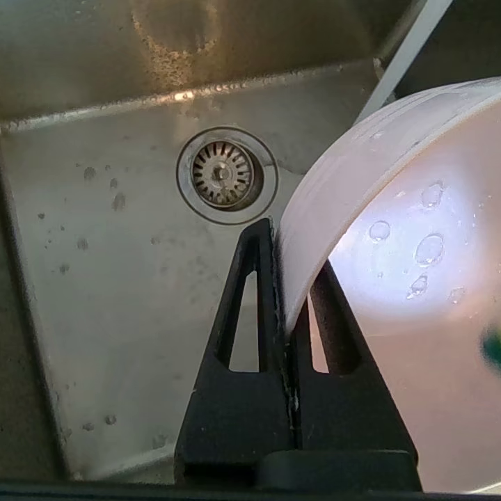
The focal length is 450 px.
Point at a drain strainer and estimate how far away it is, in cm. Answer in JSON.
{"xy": [226, 172], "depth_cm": 51.7}
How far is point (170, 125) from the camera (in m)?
0.514
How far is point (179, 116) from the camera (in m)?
0.518
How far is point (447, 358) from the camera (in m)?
0.177
